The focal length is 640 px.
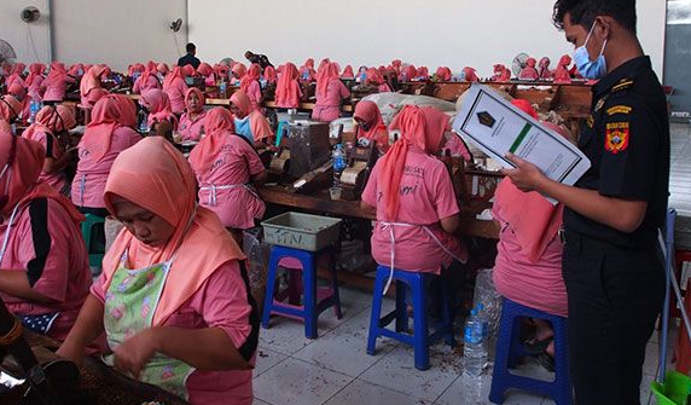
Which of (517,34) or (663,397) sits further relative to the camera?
(517,34)

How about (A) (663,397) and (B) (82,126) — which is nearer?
(A) (663,397)

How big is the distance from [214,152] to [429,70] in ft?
41.6

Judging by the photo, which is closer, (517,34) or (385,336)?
(385,336)

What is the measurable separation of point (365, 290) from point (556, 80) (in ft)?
23.9

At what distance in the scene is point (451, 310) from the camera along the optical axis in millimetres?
3405

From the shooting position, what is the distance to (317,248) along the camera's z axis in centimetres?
338

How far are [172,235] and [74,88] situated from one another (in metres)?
10.5

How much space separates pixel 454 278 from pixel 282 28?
1611cm

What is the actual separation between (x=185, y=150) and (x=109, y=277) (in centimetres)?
399

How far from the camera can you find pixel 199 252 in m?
1.45

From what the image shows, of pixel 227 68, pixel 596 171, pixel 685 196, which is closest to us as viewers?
pixel 596 171

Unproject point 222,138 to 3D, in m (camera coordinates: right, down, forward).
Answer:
(-0.78, -0.41, 4.13)

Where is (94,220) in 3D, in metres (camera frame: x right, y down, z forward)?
(-1.76, 0.13, 4.55)

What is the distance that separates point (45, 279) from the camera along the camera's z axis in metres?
1.88

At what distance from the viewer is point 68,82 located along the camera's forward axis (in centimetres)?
1036

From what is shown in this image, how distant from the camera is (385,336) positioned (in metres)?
3.24

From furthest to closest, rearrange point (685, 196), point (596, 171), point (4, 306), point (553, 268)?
point (685, 196), point (553, 268), point (596, 171), point (4, 306)

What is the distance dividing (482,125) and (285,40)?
1741 centimetres

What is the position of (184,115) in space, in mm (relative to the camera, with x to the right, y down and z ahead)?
(-1773, -957, 7092)

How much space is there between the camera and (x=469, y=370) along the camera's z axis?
121 inches

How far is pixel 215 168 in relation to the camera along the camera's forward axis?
4.01 m

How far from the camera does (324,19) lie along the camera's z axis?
1768 cm
